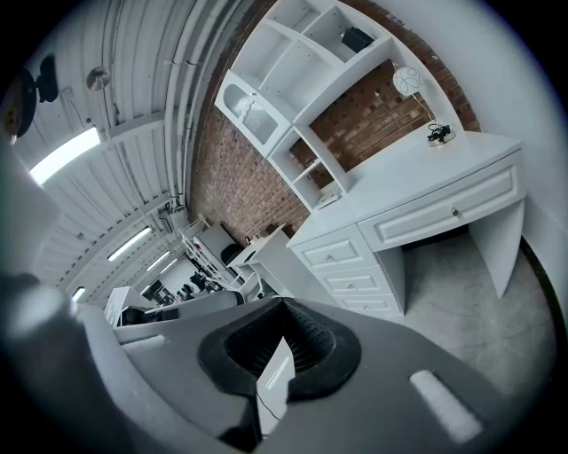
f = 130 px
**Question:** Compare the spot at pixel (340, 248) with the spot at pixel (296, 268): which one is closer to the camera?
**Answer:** That would be the spot at pixel (340, 248).

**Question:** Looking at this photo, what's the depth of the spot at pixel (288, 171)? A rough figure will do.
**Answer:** That's 0.9 m.

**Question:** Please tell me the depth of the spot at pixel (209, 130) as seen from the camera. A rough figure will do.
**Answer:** Somewhere near 1.3 m.

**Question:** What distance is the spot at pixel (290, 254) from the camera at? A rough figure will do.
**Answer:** The depth is 1.5 m.

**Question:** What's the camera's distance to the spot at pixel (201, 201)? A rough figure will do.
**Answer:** Looks like 2.6 m.

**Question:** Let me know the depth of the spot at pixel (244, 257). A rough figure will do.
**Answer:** It's roughly 1.6 m from the lens.

